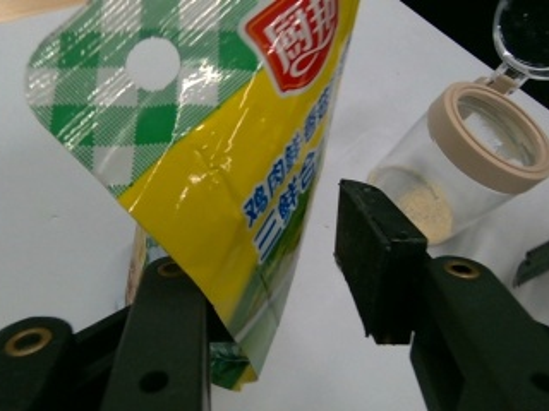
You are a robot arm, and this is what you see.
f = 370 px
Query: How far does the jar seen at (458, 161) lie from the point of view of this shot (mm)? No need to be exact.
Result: 223
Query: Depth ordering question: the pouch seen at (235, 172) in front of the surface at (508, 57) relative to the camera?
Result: Yes
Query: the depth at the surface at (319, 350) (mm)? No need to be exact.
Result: 219
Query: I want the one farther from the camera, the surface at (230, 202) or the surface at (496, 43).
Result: surface at (496, 43)
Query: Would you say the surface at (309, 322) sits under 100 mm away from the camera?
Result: No
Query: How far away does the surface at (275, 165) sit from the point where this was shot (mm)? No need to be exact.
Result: 79
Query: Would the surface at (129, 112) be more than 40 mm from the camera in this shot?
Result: Yes
